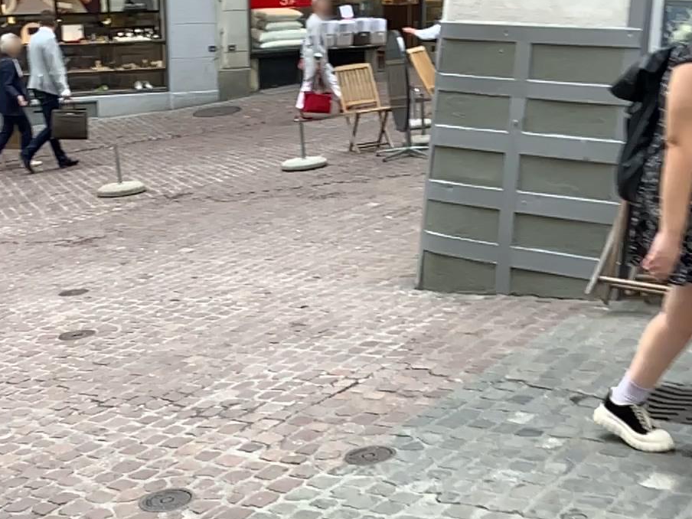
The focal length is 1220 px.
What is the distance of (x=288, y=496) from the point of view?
394 centimetres

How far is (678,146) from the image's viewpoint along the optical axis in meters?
3.37

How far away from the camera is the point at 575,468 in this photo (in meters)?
3.96

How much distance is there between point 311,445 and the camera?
440 centimetres
